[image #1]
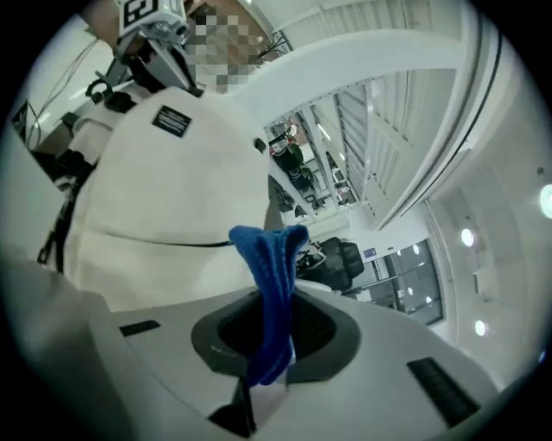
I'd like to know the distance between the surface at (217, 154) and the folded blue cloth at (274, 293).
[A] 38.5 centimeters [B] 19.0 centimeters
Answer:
[B] 19.0 centimeters
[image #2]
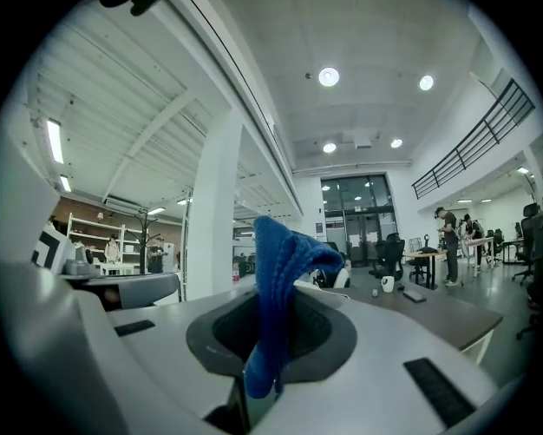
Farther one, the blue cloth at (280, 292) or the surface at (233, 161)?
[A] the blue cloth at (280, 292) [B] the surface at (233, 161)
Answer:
[B] the surface at (233, 161)
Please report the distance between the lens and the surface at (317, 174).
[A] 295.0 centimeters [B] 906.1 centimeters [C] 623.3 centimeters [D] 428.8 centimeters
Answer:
[C] 623.3 centimeters
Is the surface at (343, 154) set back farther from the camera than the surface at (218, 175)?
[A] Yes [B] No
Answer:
[A] Yes
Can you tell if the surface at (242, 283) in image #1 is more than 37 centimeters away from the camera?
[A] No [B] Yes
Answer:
[A] No
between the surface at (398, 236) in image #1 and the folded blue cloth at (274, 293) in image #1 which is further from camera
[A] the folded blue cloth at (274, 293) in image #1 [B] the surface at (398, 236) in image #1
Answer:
[B] the surface at (398, 236) in image #1
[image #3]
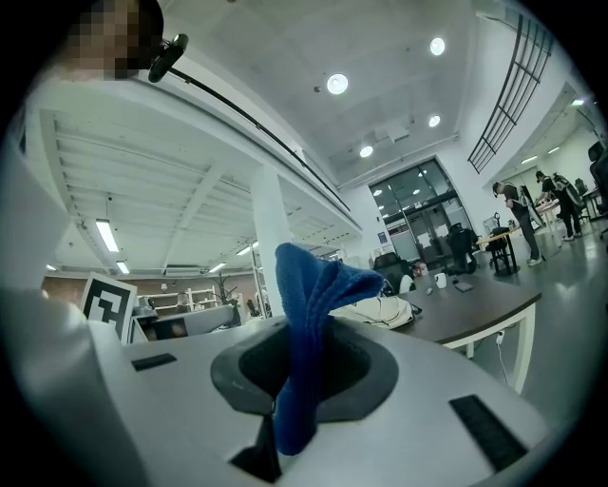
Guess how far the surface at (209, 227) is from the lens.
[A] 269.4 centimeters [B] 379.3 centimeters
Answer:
[A] 269.4 centimeters
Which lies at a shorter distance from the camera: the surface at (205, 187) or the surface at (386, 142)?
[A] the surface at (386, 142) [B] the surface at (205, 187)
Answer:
[B] the surface at (205, 187)
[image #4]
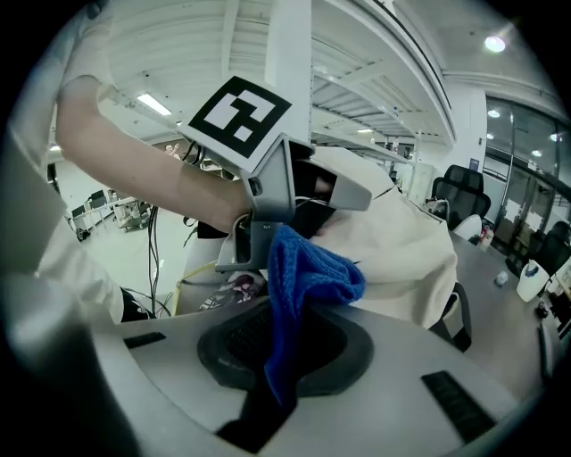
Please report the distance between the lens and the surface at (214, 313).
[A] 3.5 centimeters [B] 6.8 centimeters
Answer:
[B] 6.8 centimeters
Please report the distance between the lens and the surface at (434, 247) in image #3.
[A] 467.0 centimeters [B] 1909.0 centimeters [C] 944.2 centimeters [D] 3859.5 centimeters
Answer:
[A] 467.0 centimeters
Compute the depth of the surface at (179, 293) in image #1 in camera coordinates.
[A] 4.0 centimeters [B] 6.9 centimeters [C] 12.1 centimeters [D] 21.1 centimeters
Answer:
[C] 12.1 centimeters
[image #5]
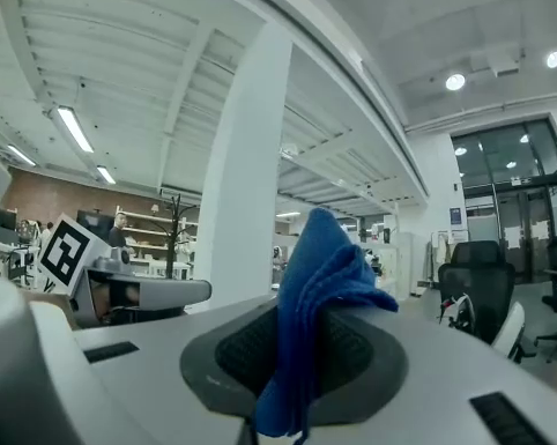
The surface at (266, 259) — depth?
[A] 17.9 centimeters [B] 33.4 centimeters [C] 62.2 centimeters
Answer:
[C] 62.2 centimeters
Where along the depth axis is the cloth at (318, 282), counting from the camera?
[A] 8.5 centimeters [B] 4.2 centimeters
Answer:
[A] 8.5 centimeters
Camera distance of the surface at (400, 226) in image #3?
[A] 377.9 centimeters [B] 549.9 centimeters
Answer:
[B] 549.9 centimeters
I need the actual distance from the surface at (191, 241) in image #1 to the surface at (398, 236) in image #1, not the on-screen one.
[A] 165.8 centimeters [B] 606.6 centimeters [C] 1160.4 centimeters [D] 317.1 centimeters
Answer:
[B] 606.6 centimeters
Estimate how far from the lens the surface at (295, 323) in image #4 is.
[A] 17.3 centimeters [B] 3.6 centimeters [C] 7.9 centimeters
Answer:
[C] 7.9 centimeters
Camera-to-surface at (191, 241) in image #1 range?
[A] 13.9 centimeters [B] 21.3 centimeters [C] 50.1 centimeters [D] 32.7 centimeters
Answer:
[A] 13.9 centimeters
